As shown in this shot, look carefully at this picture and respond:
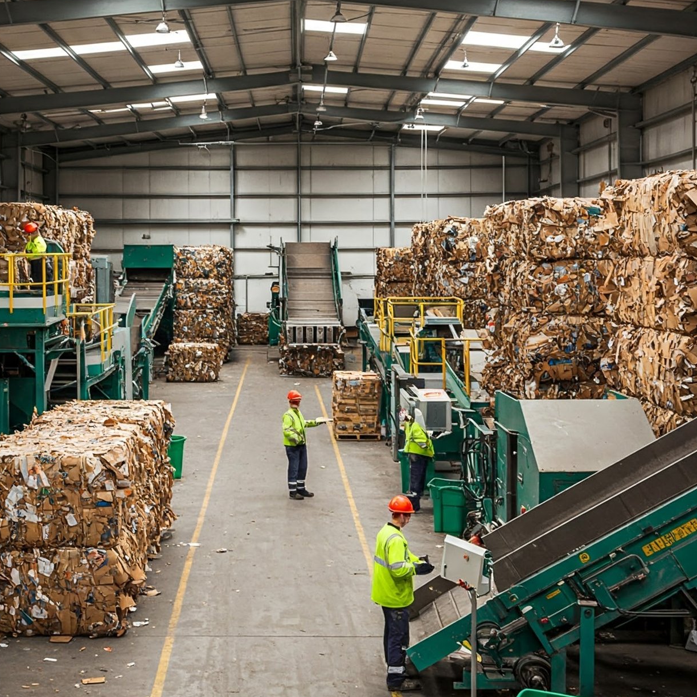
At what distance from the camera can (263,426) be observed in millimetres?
22446

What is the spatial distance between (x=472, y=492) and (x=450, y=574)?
17.1 feet

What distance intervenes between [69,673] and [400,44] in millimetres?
19607

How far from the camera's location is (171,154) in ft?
127

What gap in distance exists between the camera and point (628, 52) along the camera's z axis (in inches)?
941

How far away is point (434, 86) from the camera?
94.0 ft

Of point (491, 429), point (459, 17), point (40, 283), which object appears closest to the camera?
point (491, 429)

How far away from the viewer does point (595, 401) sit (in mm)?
10214

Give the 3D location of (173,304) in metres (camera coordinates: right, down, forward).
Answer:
(-5.79, -1.44, 33.68)

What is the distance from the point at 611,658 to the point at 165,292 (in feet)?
78.6

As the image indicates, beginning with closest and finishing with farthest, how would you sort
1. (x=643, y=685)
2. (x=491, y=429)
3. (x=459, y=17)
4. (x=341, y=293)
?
(x=643, y=685), (x=491, y=429), (x=459, y=17), (x=341, y=293)

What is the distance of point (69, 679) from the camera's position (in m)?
8.65

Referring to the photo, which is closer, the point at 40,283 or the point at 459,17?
the point at 40,283

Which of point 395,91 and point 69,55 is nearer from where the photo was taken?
point 69,55

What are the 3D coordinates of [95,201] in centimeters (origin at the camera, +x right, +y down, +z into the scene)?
(-959, -559, 3857)

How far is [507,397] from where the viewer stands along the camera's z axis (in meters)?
10.8

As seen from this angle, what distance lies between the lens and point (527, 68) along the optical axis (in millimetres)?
26261

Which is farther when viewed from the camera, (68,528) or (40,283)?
(40,283)

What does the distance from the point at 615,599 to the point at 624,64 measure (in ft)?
64.6

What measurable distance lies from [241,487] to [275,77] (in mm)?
16122

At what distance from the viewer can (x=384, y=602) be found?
841 cm

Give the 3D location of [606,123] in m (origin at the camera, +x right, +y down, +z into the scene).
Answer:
(7.51, -6.55, 30.53)

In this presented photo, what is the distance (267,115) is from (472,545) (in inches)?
1133
